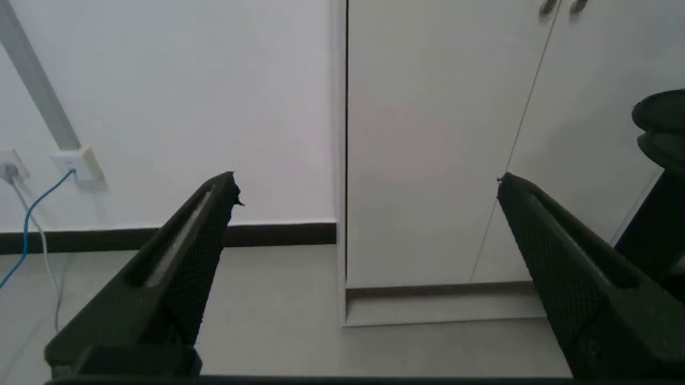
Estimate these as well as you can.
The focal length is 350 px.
How far back is the surface at (443, 260) relative to the surface at (553, 99), as seen by the camera?
The gap is 150 millimeters.
Along the viewing direction, how far away is the surface at (138, 163)?
About 648 millimeters.
Give the depth of the surface at (29, 202) relative to the camera.
Looks like 682 millimeters.
How far back from the lens is the surface at (471, 348)?
609 millimeters, roughly.
How far does the surface at (407, 160) lie from the point of view of this shot?
Somewhere near 423 millimeters.
Give the depth of the surface at (556, 243) relative to the camera.
Around 96 millimeters.
